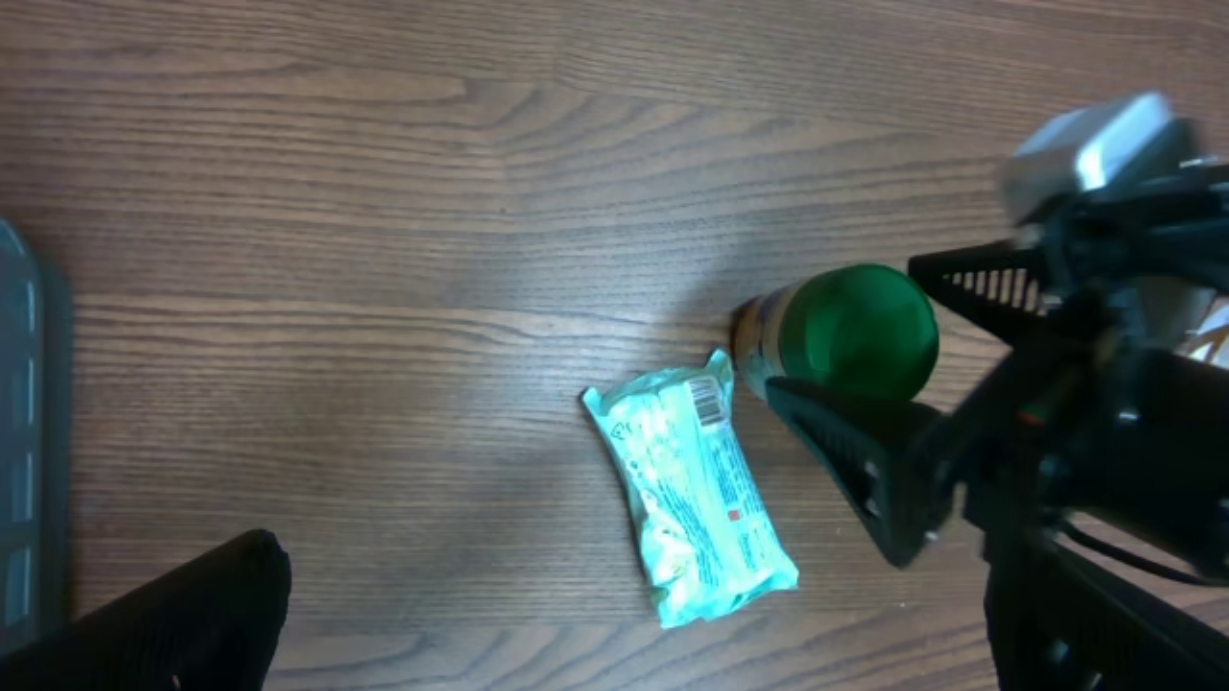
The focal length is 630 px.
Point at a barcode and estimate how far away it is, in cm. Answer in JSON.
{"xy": [701, 386], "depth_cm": 32.0}
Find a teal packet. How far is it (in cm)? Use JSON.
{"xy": [715, 557], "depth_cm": 30.9}
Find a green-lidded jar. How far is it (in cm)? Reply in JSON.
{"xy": [838, 333], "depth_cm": 26.6}
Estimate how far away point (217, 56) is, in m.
0.307
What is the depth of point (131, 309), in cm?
29.3
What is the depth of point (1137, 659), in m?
0.064
